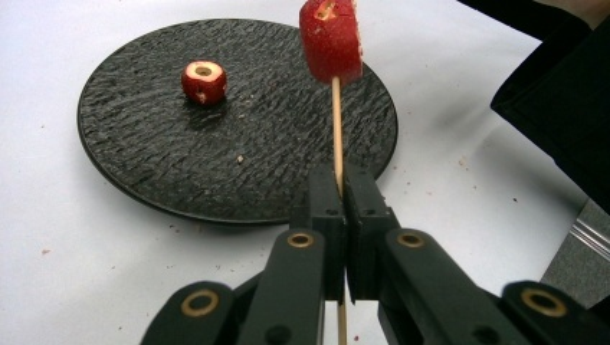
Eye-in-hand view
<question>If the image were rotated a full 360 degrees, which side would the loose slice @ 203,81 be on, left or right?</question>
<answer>Left.</answer>
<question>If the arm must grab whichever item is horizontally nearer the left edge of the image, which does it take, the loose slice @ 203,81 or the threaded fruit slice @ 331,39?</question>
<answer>The loose slice.</answer>
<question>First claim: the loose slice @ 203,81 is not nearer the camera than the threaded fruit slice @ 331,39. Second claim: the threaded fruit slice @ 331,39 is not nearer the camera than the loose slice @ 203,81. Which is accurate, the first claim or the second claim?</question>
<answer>The first claim.</answer>
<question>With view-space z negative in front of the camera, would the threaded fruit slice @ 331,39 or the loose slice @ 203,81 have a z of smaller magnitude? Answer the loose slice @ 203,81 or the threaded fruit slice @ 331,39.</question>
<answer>The threaded fruit slice.</answer>
